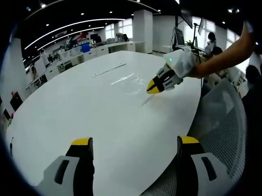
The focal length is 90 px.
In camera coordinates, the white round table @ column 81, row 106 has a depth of 32 centimetres.
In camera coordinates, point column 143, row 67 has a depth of 59 centimetres.
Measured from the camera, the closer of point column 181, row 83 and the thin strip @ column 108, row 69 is point column 181, row 83.
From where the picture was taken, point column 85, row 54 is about 184 centimetres away.
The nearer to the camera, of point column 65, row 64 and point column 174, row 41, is point column 174, row 41.
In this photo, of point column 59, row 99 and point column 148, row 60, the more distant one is point column 148, row 60.
